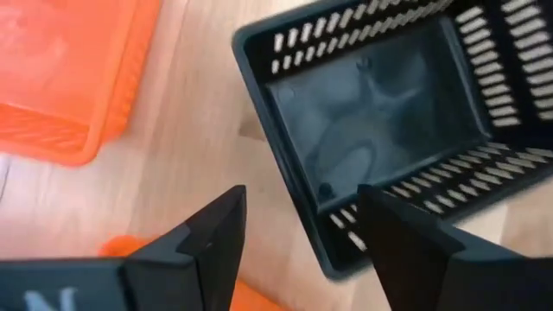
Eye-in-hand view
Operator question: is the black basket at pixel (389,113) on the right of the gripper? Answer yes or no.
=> yes
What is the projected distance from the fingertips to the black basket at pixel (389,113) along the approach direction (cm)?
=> 7.8 cm
